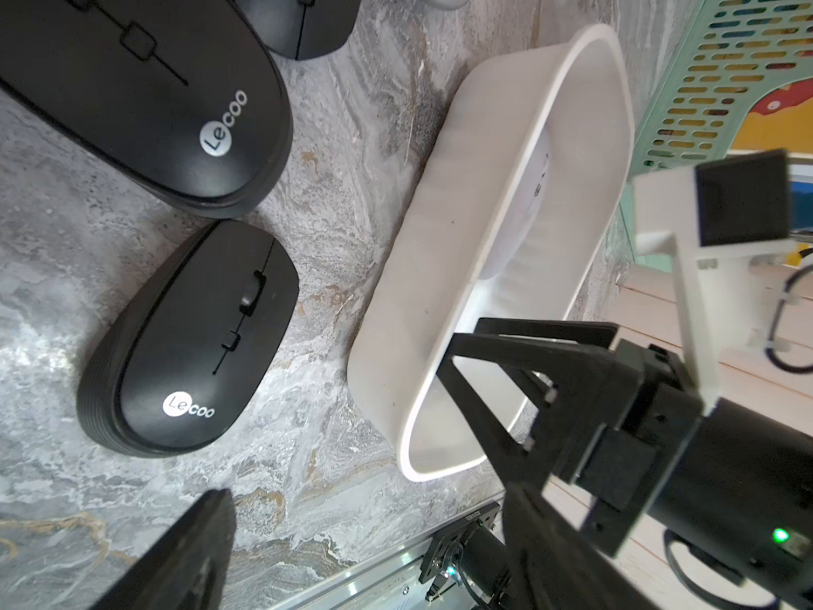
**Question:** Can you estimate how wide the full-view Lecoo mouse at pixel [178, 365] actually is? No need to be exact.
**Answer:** Approx. 6 cm

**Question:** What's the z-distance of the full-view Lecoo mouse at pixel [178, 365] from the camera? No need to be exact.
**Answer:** Approx. 13 cm

